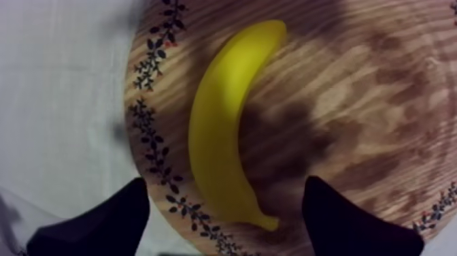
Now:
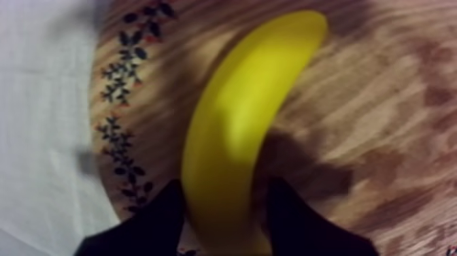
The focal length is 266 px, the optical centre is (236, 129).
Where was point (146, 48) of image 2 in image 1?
[165, 50]
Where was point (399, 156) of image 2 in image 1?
[358, 125]
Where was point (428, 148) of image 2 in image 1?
[386, 120]
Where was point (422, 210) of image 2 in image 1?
[389, 174]
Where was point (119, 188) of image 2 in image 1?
[143, 154]
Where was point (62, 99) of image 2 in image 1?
[101, 89]
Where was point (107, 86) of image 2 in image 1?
[138, 77]
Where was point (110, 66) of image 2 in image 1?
[140, 63]
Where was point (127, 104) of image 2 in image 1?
[152, 90]
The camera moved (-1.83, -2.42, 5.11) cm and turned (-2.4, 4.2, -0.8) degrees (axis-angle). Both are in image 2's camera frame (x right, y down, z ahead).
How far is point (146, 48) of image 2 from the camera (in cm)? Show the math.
Match in image 1: (165, 50)
Lens distortion: too large to triangulate
Estimated depth ≈ 11.6 cm
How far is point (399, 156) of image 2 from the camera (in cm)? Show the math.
Match in image 1: (358, 125)
Lens distortion: too large to triangulate
Estimated depth ≈ 13.0 cm
